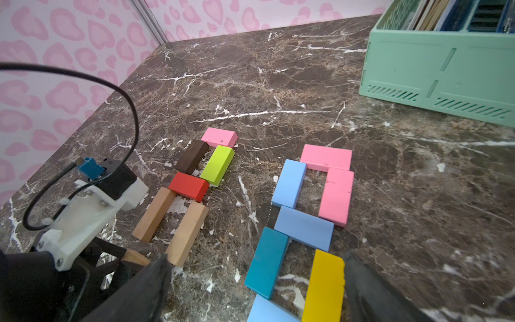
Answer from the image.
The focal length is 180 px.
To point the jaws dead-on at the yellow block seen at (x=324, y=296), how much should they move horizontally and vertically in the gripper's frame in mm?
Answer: right 63 / down 90
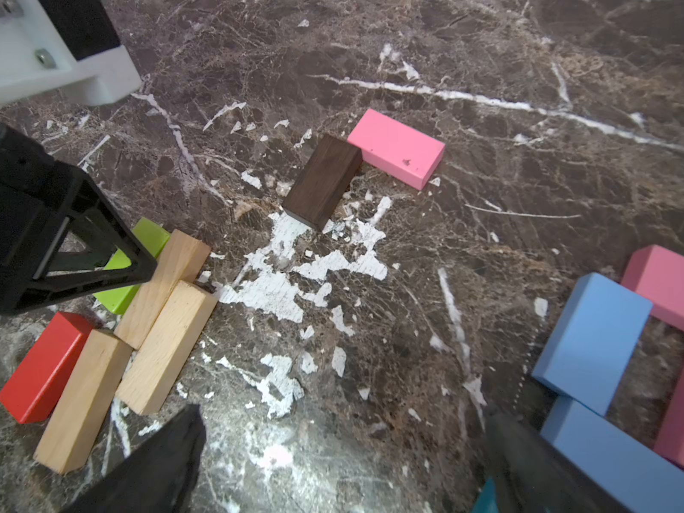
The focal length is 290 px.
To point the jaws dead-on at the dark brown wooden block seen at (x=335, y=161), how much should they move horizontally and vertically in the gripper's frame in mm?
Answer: left 6 / up 55
